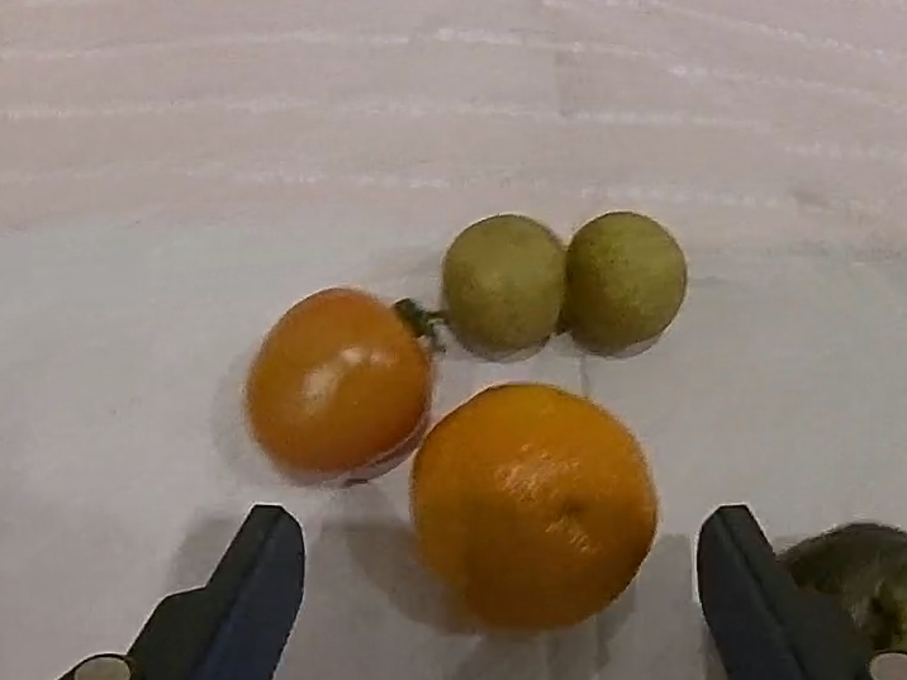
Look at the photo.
Question: Would turning the camera left reduce the error in centring the dark round fruit located at (872, 569)?
Answer: No

Question: If the orange located at (533, 500) were moved halfway toward the dark round fruit located at (872, 569), would it then be right of the dark round fruit located at (872, 569) in the camera's view?
Answer: No

